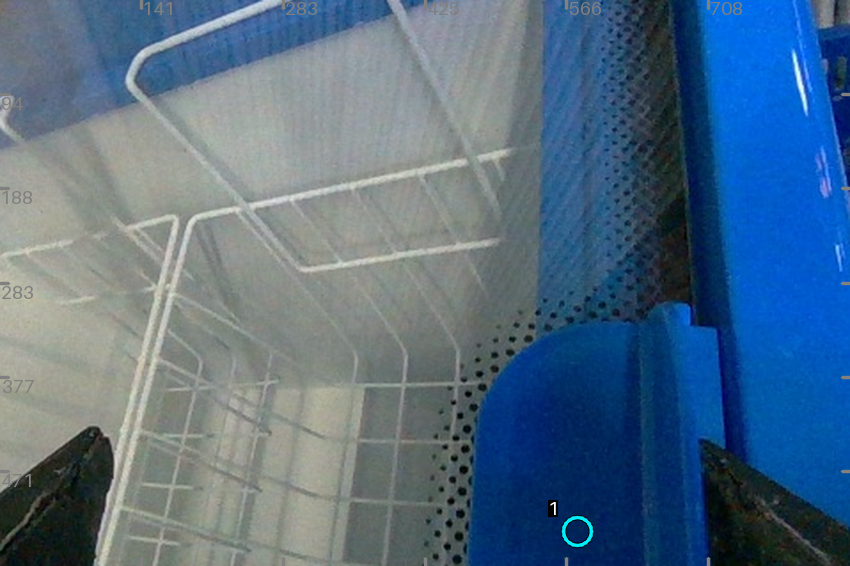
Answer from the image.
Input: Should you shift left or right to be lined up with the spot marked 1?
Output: For the spot marked 1, it's right.
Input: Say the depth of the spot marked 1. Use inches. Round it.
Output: The camera is 4 in from the spot marked 1.
